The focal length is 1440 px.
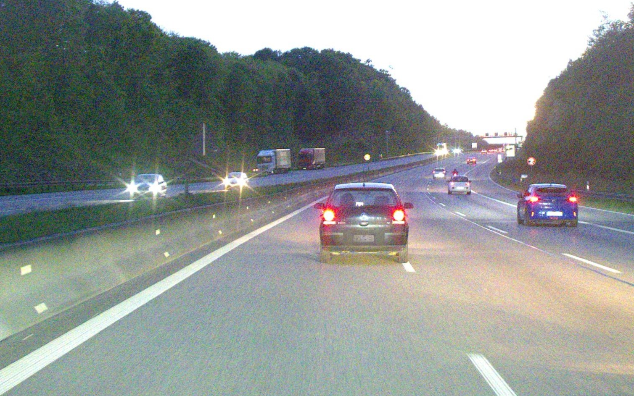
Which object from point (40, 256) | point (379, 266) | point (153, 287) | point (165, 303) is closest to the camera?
point (40, 256)

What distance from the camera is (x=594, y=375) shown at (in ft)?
37.0

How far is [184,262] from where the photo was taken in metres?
24.6

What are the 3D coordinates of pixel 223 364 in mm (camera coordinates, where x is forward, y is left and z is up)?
(11721, 764, -1345)

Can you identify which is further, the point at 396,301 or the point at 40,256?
the point at 396,301

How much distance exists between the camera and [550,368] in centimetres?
1170

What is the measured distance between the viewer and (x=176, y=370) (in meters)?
11.3

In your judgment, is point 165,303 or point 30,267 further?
point 165,303

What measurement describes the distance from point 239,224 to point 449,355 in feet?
85.9

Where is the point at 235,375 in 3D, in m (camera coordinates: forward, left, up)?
(11.04, 0.62, -1.35)

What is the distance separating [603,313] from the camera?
16.6 m

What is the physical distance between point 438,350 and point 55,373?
11.7 feet

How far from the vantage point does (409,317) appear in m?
15.8

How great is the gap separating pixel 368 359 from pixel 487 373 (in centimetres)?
126

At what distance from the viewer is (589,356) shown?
40.9ft

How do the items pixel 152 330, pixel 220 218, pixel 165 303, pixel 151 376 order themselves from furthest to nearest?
pixel 220 218
pixel 165 303
pixel 152 330
pixel 151 376

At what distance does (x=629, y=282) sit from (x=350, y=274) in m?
4.29

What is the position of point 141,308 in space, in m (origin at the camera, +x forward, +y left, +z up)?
(16.41, 1.99, -1.25)

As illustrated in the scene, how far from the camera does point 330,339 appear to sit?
13.6m

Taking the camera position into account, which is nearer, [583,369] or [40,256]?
[583,369]

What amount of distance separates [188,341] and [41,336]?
1393 mm

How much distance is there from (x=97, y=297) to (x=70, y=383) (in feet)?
23.0

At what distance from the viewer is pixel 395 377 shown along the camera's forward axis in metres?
10.9
